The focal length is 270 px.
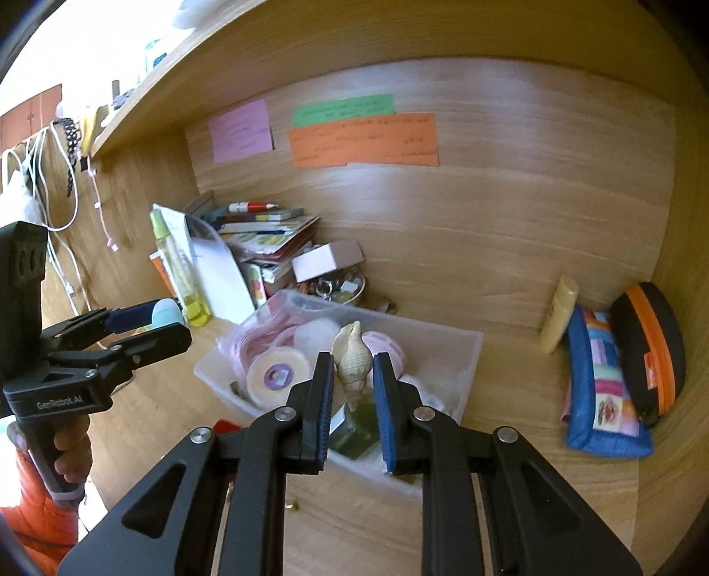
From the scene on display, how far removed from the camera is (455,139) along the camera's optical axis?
25.2 centimetres

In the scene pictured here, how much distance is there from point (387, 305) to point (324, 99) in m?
0.305

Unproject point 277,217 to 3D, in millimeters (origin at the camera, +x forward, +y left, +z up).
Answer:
(367, 103, 110)

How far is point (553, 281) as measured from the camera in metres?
0.279

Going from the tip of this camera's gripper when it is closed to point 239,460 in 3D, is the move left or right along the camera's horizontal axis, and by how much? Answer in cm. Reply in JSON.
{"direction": "left", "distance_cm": 3.2}

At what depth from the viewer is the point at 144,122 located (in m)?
0.238

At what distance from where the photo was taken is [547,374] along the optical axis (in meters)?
0.262

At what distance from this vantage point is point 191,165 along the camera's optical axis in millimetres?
448

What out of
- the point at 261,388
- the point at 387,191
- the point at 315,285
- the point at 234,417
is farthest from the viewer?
the point at 315,285

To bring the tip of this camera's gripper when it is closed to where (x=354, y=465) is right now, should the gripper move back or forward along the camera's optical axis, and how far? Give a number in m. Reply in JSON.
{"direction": "forward", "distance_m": 0.031}

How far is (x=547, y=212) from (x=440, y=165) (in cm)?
13.8

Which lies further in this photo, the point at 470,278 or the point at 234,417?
the point at 470,278

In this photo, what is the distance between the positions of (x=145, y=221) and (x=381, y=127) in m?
0.434

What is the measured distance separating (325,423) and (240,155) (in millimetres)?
453

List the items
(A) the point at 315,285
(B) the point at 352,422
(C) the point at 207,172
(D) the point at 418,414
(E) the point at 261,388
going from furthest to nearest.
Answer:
(C) the point at 207,172 > (A) the point at 315,285 > (E) the point at 261,388 > (B) the point at 352,422 > (D) the point at 418,414

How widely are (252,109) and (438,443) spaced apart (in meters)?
0.452

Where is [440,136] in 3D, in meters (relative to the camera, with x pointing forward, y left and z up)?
(0.258, -0.101, 0.177)

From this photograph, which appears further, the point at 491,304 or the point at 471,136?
the point at 491,304

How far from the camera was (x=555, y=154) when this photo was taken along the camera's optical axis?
20.2 cm

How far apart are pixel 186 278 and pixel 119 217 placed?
7.06 inches

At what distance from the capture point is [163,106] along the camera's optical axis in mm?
213

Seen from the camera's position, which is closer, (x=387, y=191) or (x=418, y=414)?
(x=418, y=414)

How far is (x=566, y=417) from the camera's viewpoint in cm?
20.0

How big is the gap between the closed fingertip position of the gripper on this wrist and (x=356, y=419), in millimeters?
65

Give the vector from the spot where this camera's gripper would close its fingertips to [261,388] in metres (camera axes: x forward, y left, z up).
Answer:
(0.107, 0.084, -0.051)

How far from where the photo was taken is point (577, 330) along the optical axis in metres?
0.233

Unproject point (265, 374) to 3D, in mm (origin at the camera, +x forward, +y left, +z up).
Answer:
(247, 81, -76)
